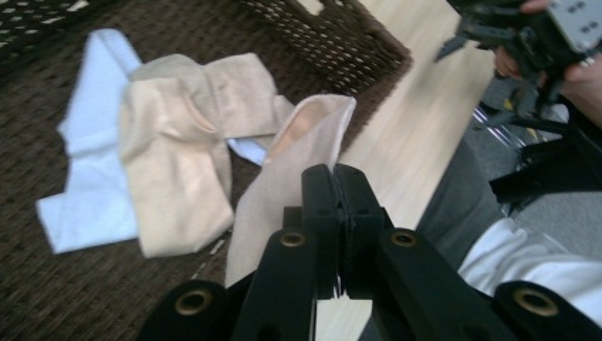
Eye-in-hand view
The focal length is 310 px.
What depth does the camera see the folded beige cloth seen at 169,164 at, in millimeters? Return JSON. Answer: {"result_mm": 273}
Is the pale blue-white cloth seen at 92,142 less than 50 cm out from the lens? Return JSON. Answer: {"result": true}
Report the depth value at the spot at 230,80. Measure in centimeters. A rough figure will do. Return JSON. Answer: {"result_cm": 31}
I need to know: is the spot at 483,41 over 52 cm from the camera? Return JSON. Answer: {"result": false}
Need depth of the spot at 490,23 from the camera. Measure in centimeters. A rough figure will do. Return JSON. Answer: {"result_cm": 34}
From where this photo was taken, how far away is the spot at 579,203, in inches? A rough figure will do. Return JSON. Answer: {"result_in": 54}
